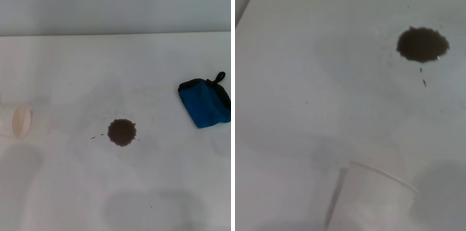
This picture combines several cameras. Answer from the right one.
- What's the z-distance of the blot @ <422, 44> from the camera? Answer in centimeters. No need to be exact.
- I'd say 43 centimeters.
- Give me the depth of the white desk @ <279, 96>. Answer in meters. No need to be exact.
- The white desk @ <279, 96> sits about 0.44 meters away.
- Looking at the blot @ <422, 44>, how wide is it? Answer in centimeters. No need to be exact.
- I'd say 7 centimeters.
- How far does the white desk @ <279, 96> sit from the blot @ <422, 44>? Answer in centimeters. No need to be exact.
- Just about 22 centimeters.
